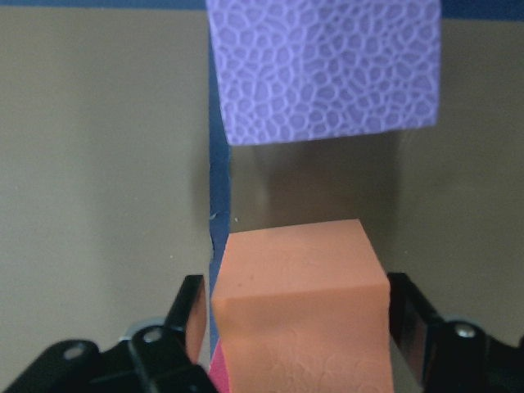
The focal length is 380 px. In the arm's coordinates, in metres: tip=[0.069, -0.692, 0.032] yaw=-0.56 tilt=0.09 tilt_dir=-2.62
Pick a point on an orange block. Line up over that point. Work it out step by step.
Orange block: pixel (300, 300)
Spot straight below the gripper: (296, 288)
Error right in the image ≈ 0.001 m
Error up in the image ≈ 0.014 m (measured parallel to the ground, though from here the point appears below the landing spot)
Image right, in the arm's axes = (cos(yaw), sin(yaw)) = (cos(-0.56), sin(-0.56)) = (0.847, -0.531)
Image up, in the arm's axes = (-sin(yaw), cos(yaw)) = (0.531, 0.847)
Move = error right · image right + error up · image up = 0.001 · (0.847, -0.531) + 0.014 · (0.531, 0.847) = (0.008, 0.011) m
New position = tip + move = (0.069, -0.692) + (0.008, 0.011) = (0.077, -0.681) m
Distance to move = √(0.008² + 0.011²) = 0.014 m
Lined up already (within 0.02 m)? 0.014 < 0.02, so yes
